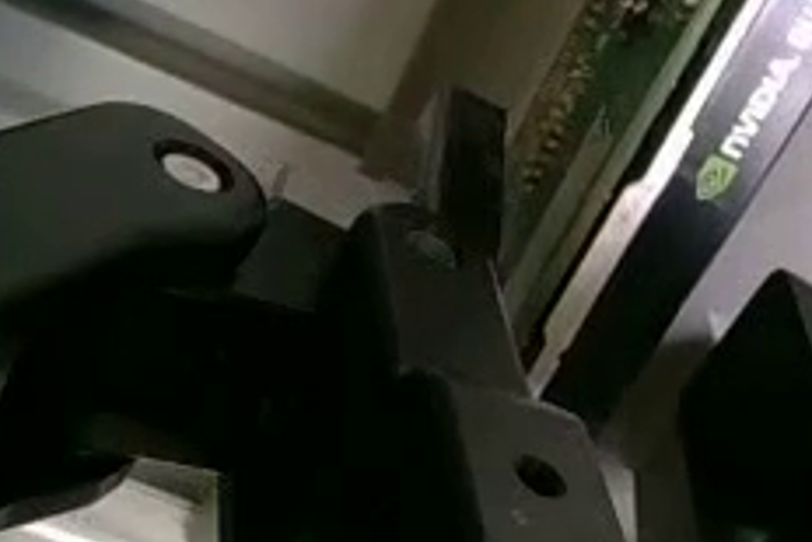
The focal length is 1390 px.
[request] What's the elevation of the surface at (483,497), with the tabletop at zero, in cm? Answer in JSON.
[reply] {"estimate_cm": 13.6}
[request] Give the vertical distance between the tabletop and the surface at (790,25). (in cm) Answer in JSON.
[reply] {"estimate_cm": 7.9}
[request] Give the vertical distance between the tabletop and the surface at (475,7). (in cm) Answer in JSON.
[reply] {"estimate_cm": 0.0}
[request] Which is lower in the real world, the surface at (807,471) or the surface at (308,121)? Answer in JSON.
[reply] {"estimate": "surface at (308,121)"}
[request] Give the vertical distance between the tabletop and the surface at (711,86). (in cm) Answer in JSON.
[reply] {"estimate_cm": 8.0}
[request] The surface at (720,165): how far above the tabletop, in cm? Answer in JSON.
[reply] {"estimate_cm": 8.0}
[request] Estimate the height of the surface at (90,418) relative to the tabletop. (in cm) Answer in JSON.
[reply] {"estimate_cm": 11.5}
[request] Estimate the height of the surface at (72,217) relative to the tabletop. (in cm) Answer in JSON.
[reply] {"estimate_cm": 11.5}
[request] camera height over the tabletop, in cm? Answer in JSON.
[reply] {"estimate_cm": 20.3}
